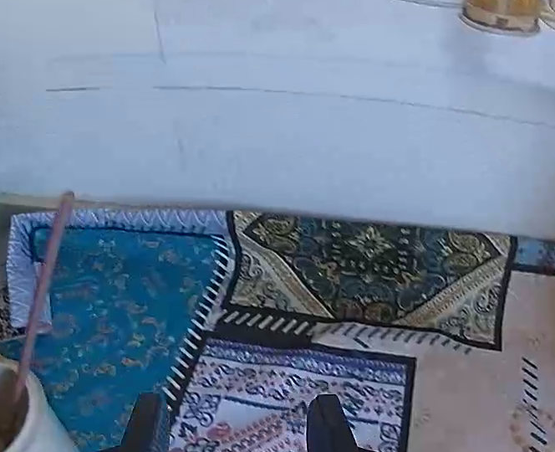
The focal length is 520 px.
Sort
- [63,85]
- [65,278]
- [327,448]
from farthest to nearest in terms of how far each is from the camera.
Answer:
[65,278], [63,85], [327,448]

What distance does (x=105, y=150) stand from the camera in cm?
45.4

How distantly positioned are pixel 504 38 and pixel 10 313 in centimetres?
44.7

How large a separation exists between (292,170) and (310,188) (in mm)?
22

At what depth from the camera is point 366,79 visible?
0.354m

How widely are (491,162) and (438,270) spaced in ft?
0.346

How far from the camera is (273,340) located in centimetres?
41.5

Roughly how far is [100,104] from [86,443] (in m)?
0.281

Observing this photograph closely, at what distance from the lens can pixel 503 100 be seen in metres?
0.332

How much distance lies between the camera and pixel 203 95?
39.6 cm

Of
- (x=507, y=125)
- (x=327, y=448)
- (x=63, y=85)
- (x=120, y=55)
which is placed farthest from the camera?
(x=63, y=85)

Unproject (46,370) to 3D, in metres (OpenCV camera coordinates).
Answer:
(-0.197, 0.121, 0.397)

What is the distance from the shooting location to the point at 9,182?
1.682 ft

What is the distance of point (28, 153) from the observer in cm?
47.9

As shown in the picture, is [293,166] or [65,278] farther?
[65,278]

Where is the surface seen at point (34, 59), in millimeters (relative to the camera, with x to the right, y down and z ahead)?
(-210, -153, 406)

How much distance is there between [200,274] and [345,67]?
23.4cm

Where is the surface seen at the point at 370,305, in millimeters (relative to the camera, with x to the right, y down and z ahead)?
(81, 68, 438)

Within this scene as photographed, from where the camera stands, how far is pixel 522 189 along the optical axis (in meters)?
0.371

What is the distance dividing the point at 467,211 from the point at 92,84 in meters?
0.328

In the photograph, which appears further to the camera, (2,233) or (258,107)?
(2,233)

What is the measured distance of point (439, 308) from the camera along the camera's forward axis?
1.413ft

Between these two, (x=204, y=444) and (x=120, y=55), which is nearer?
(x=204, y=444)
